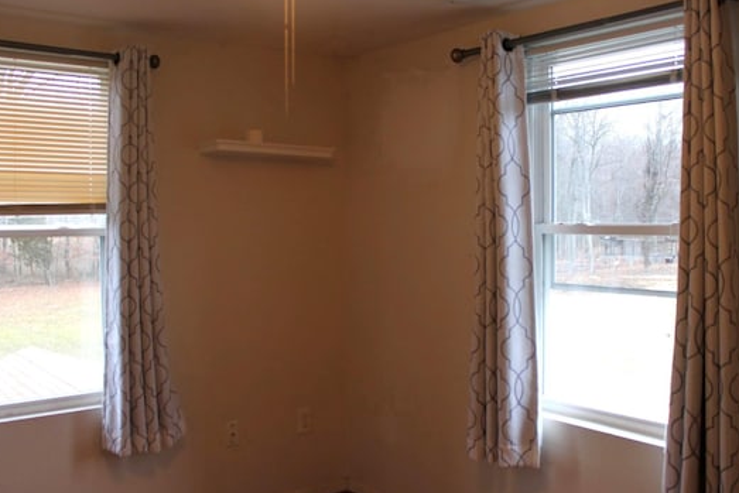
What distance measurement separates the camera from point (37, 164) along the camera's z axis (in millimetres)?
3186

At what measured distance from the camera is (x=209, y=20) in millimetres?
3294

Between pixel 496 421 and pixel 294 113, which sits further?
pixel 294 113

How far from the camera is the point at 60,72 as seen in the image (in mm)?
3229

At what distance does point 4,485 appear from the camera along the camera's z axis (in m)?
3.10

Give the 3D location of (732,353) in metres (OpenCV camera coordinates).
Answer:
(1.11, 0.33, 2.35)

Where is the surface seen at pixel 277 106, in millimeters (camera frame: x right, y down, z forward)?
(-456, -694, 3866)

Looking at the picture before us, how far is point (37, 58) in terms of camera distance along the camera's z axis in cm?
317

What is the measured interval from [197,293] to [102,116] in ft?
2.92

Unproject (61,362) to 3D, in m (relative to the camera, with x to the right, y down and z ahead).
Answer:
(-1.33, 0.50, 3.33)

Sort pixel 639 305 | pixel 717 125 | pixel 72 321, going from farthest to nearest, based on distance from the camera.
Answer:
pixel 72 321 > pixel 639 305 > pixel 717 125

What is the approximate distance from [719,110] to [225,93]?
7.25 ft

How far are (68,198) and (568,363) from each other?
7.12 ft

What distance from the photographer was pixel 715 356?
2.38 metres

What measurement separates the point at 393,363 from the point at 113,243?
145 centimetres

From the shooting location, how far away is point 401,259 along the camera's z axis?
3.76 metres

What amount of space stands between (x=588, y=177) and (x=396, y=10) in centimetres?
103

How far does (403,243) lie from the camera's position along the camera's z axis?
3751 mm

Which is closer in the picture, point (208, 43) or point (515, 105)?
point (515, 105)

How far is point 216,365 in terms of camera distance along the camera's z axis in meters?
3.68

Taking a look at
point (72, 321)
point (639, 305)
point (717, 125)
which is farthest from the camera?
point (72, 321)

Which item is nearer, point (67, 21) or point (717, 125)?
point (717, 125)

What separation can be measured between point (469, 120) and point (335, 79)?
0.97m
